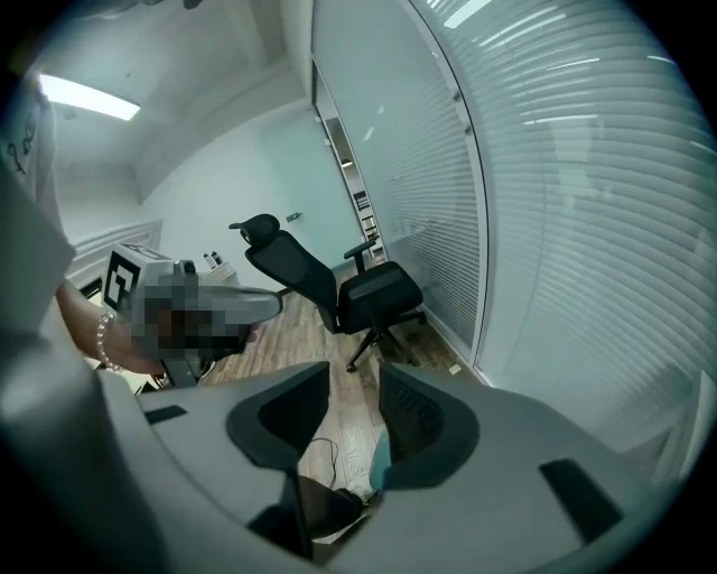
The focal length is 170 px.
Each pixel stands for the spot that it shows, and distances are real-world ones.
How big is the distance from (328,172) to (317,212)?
0.559m

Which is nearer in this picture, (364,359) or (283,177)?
(364,359)

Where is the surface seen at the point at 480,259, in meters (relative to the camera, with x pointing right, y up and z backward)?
(0.411, 0.072, -0.504)

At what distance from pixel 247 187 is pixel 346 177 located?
133.6cm

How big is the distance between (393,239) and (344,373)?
3.440ft

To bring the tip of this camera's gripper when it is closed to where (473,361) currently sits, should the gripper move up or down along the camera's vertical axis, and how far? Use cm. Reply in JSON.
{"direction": "down", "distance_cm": 38.3}

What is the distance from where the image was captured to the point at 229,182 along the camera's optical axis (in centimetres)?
171.8

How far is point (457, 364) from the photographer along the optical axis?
869mm

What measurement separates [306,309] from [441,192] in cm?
181.5

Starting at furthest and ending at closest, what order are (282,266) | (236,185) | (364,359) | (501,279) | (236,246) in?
(236,246) → (236,185) → (364,359) → (282,266) → (501,279)

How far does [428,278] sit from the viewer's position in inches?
39.54

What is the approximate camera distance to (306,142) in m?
1.776

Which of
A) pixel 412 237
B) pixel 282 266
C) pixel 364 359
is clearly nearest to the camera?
pixel 282 266

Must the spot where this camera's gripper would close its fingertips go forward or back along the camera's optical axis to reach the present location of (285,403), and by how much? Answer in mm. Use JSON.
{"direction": "back", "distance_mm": 47}

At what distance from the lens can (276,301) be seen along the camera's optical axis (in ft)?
0.531

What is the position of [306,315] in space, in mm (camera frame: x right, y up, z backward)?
(-604, -399, -1849)

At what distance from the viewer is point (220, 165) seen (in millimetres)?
1599

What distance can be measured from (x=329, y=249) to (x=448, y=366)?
200.9cm

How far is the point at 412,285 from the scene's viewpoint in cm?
91.5

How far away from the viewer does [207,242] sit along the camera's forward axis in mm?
1912

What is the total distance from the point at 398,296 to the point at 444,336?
0.531 m

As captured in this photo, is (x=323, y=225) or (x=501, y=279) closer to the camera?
(x=501, y=279)

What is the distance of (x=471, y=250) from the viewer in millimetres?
566

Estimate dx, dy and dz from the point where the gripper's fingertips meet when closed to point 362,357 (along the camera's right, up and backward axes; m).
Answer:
(0.027, -0.499, -1.048)

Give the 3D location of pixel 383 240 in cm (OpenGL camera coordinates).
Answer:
(21.7, 36.1, -149.1)

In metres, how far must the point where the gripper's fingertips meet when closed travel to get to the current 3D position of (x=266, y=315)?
0.103

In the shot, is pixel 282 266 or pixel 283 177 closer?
pixel 282 266
